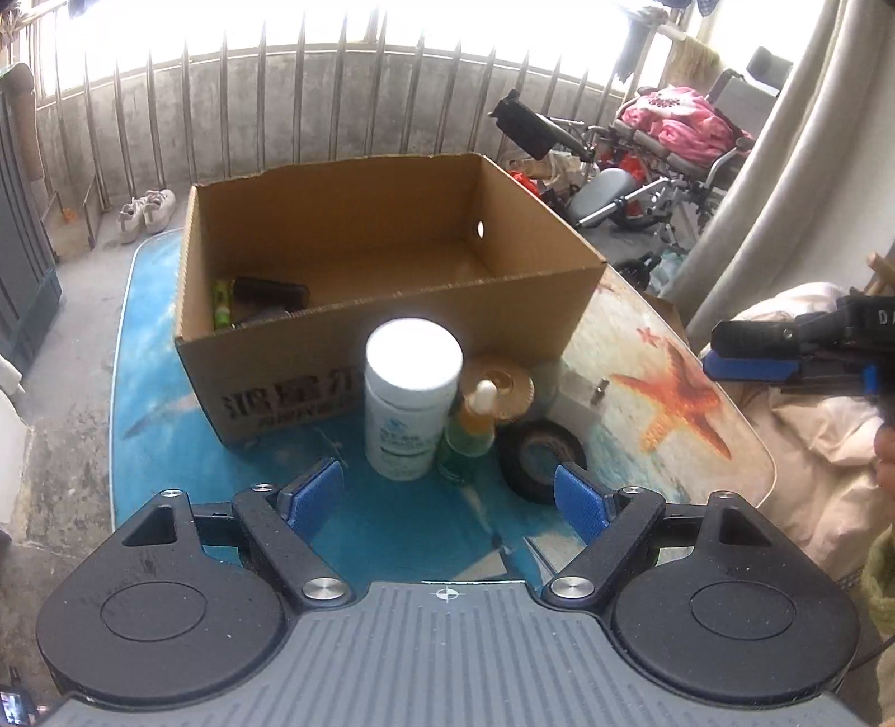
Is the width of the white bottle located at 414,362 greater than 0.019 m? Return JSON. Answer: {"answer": true}
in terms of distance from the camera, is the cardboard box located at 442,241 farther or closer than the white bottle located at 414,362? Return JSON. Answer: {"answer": "farther"}
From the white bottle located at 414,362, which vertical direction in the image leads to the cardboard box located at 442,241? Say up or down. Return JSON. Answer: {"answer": "up"}
